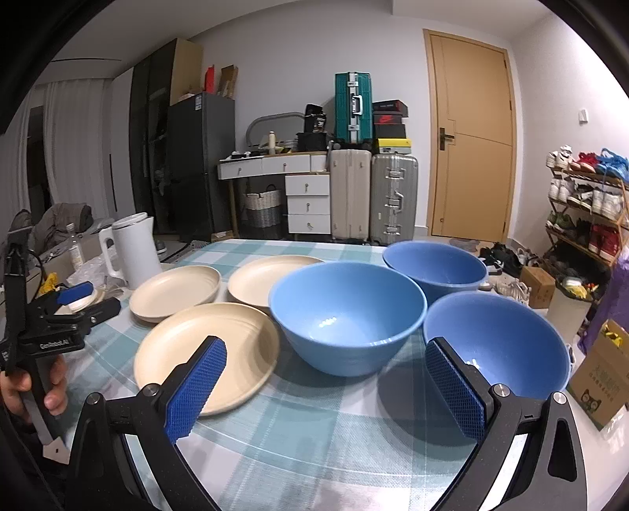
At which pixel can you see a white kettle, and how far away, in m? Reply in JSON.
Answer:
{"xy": [134, 250], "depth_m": 0.636}

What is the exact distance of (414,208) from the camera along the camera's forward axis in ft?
6.215

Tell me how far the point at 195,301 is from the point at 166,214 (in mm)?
2800

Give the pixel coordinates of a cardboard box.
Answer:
[602, 377]

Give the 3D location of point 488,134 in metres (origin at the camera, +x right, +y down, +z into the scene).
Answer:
(1.842, -1.559, 1.927)

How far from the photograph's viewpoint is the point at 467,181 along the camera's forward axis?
221.9cm

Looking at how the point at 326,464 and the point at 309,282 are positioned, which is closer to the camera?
the point at 326,464

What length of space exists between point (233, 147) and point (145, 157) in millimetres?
1240

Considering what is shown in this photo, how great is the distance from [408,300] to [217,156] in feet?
8.474

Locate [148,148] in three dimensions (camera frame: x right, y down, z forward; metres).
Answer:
(-2.207, -1.547, 2.109)

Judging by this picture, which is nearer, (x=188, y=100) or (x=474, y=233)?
(x=188, y=100)

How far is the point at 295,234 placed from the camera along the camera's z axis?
7.520ft

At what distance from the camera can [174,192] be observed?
89.66 inches

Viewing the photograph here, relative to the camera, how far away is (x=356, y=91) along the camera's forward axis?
1.614 metres

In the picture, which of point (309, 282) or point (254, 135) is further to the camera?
point (254, 135)

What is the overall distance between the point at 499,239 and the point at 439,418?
299.6cm

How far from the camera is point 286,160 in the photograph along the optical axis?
1.927 metres

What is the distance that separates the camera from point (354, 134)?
1.774 meters

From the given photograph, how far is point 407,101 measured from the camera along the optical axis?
6.429 feet
